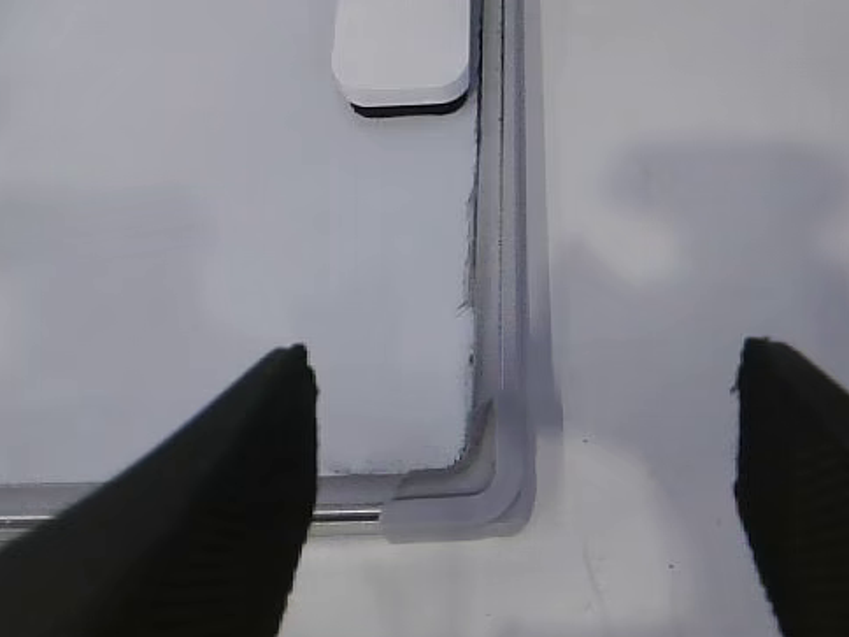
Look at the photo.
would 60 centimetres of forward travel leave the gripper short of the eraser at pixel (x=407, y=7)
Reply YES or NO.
NO
